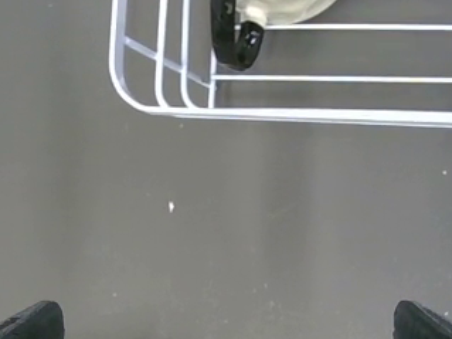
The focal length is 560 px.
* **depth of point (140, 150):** 36.4 centimetres
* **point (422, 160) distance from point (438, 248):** 5.3 centimetres
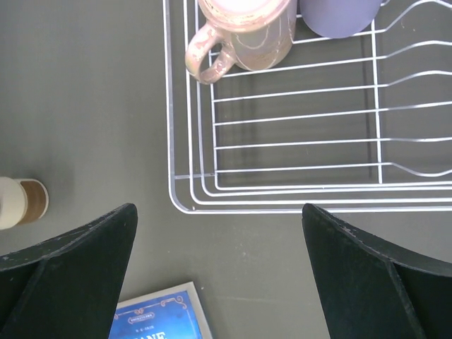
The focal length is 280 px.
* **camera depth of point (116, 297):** 12.2 centimetres
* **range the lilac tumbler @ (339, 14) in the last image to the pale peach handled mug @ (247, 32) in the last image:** 11.3 centimetres
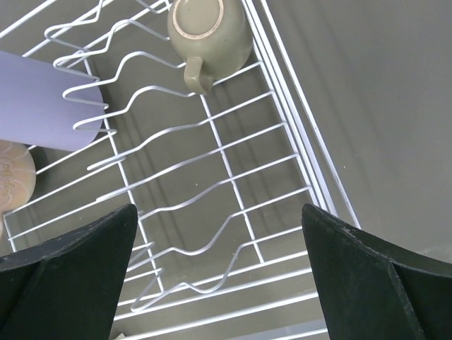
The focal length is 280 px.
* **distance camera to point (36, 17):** 33.0 centimetres
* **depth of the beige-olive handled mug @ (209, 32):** 19.6 centimetres
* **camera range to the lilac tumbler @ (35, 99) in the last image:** 22.7 centimetres
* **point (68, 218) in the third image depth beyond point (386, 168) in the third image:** 9.9 centimetres
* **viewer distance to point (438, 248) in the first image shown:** 32.0 centimetres
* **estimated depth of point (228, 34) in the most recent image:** 19.6 centimetres
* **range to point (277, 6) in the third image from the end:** 30.4 centimetres
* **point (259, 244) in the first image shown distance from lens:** 34.3 centimetres
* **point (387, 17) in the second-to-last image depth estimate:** 32.4 centimetres
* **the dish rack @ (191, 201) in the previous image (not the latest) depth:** 37.1 centimetres
